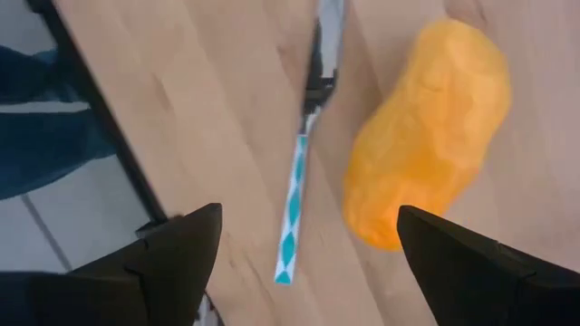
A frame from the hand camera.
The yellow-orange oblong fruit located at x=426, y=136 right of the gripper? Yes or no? yes
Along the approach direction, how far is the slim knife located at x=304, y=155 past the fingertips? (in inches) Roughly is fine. That'd be 4 inches.
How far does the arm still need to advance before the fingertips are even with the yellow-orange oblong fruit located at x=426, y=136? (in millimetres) Around 32 millimetres forward.
